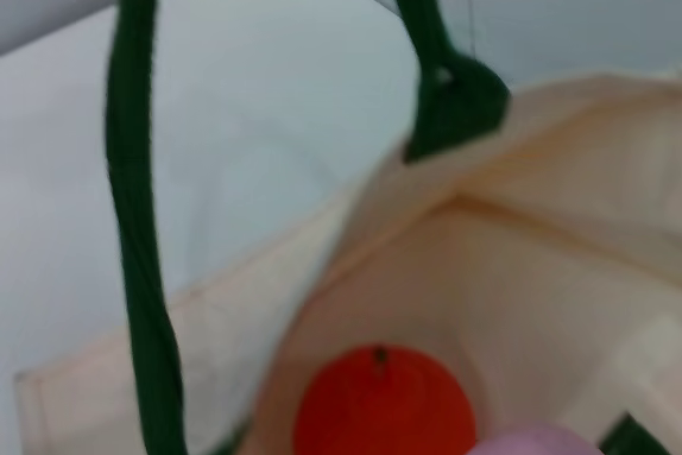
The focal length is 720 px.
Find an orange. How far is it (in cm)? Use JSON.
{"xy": [384, 419], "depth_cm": 36.0}
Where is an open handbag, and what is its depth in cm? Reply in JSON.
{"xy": [559, 283], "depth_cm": 41.1}
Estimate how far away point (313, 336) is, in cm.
41.1
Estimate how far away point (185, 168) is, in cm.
53.3
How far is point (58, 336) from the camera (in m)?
0.444
